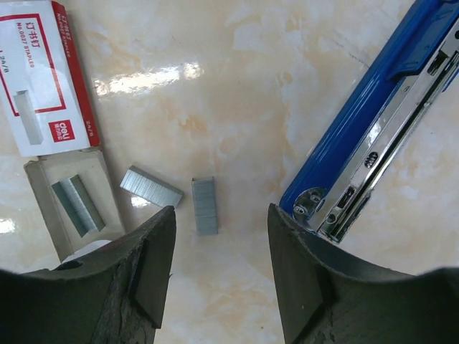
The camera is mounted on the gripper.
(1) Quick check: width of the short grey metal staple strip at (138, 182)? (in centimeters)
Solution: about 1.4 centimeters
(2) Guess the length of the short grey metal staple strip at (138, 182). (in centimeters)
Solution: about 3.4 centimeters
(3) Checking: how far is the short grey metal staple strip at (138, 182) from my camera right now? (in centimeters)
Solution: about 15.9 centimeters
